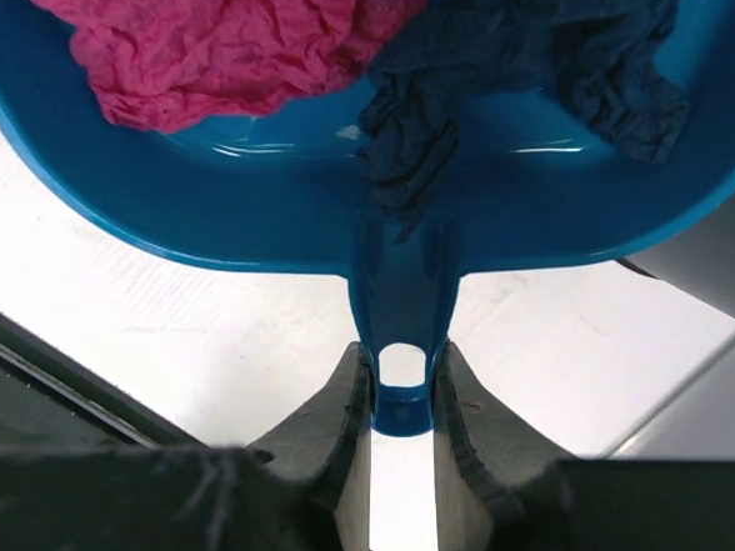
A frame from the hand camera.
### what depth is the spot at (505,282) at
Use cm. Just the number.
40.6

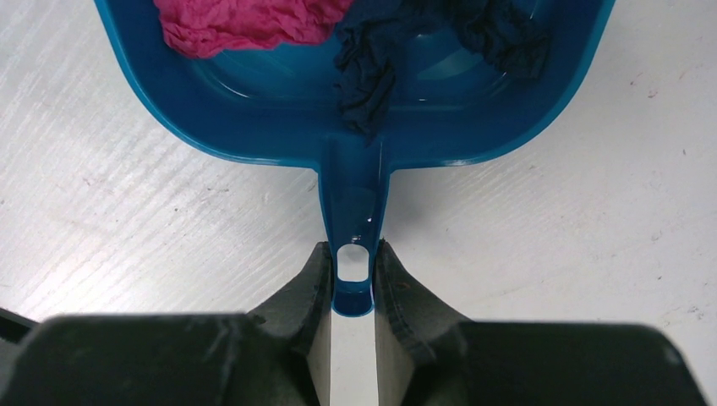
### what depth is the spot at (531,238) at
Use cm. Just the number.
15.9

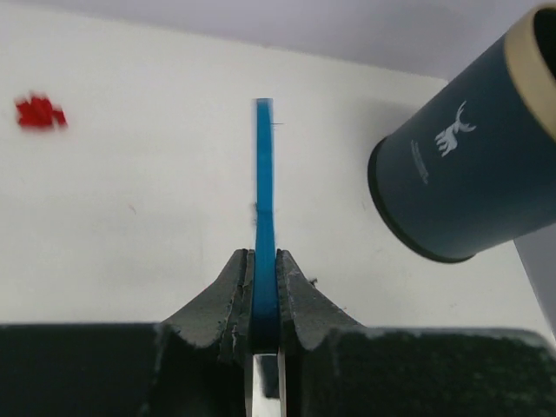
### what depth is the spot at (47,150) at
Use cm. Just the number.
40.9

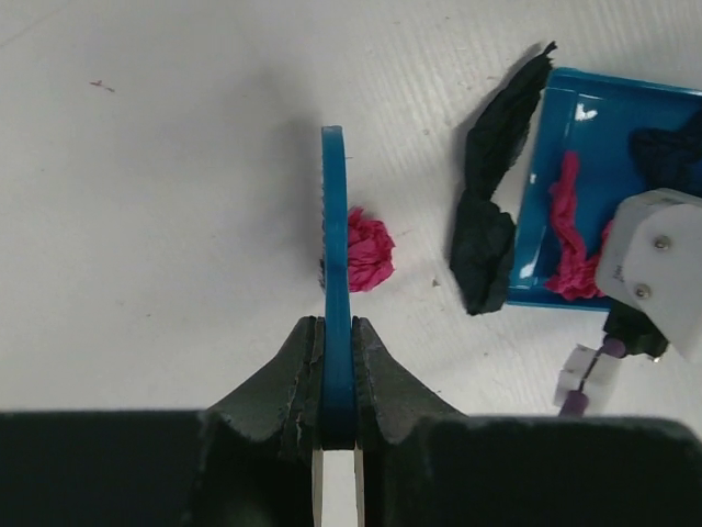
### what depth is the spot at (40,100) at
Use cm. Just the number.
23.8

